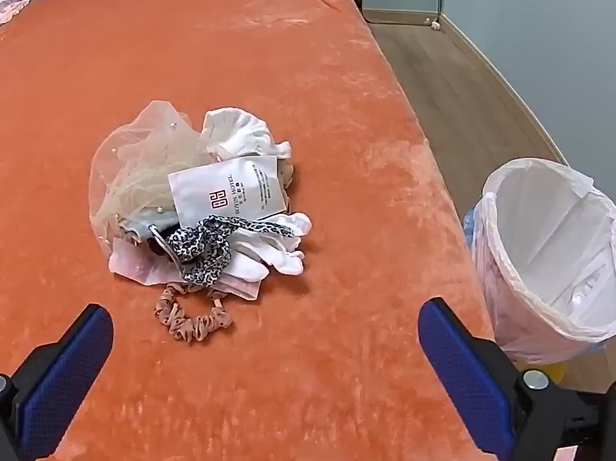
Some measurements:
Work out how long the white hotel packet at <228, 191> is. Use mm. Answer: 108 millimetres.
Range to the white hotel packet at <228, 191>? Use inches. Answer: 14.2 inches.
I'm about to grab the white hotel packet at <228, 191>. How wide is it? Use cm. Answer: 5.4 centimetres.
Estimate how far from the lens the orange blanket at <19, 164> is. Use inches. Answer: 21.3 inches.
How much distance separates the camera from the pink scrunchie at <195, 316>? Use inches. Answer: 13.5 inches.
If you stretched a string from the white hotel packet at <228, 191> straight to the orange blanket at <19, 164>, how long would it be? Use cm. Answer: 42.5 centimetres.
